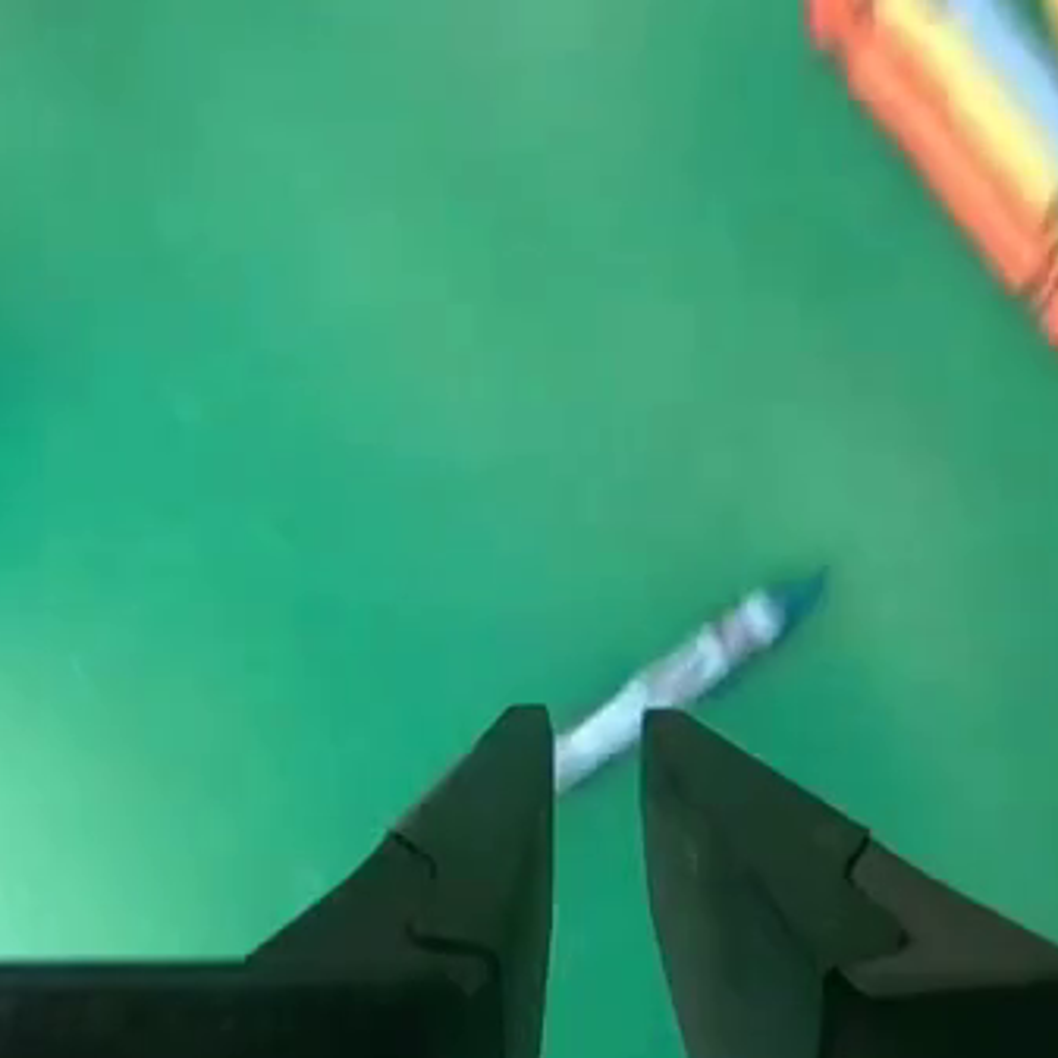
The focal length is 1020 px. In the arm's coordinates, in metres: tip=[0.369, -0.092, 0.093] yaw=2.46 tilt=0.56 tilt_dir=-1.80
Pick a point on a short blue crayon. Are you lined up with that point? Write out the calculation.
Short blue crayon: pixel (685, 667)
Going straight down, the gripper lands at: (685, 740)
Gap right in the picture: about 0.001 m
Gap up in the picture: about 0.013 m
Picture right, in the arm's axes = (cos(yaw), sin(yaw)) = (cos(2.46), sin(2.46)) = (-0.777, 0.630)
Picture up, in the arm's axes = (-sin(yaw), cos(yaw)) = (-0.630, -0.777)
Move = gap right * picture right + gap up * picture up = 0.001 * (-0.777, 0.630) + 0.013 * (-0.630, -0.777) = (-0.009, -0.009) m
Target = tip + move = (0.369, -0.092) + (-0.009, -0.009) = (0.360, -0.101) m
Distance to move = sqrt((-0.009)^2 + (-0.009)^2) = 0.013 m
Lined up (within 0.02 m)? 0.013 < 0.02, so yes
